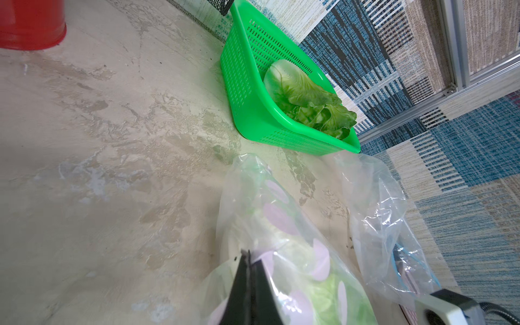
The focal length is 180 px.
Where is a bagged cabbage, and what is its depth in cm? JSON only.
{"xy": [313, 106], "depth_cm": 33.8}
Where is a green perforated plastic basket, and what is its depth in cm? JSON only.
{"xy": [259, 44], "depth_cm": 39.1}
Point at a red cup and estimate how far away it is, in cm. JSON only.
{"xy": [42, 17], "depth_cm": 15.6}
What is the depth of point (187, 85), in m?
0.28
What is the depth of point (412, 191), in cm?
66.1
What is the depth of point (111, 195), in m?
0.16
